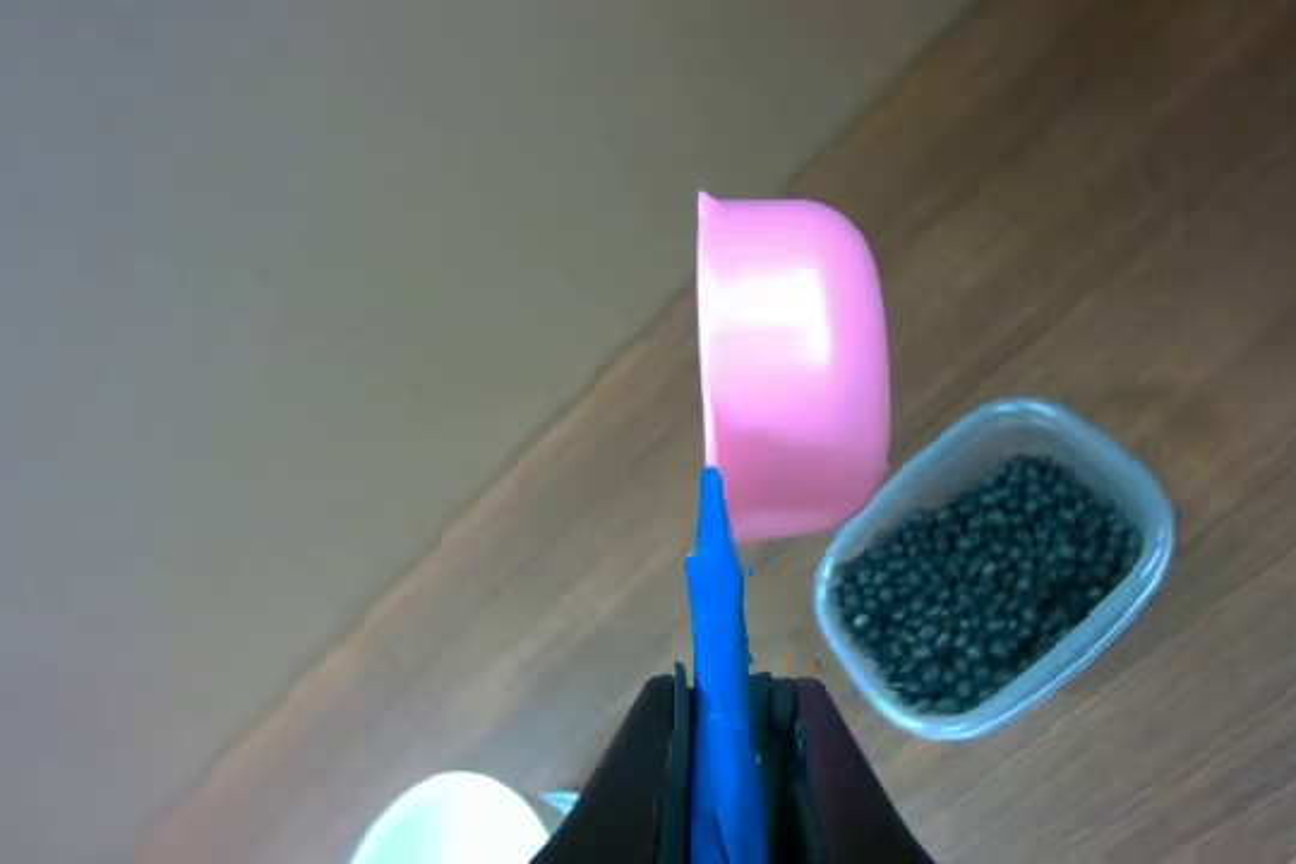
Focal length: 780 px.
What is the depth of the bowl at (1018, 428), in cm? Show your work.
Real span: about 16.3 cm
Edges: (864, 698), (1116, 445)
Span in the image = sqrt((1116 - 864)^2 + (698 - 445)^2) = 357 px
Depth = focal length * real span / span in the image = 780 * 16.3 / 357 = 35.6 cm
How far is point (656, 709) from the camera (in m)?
0.081
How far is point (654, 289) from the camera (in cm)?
62.0
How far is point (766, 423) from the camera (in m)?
0.133
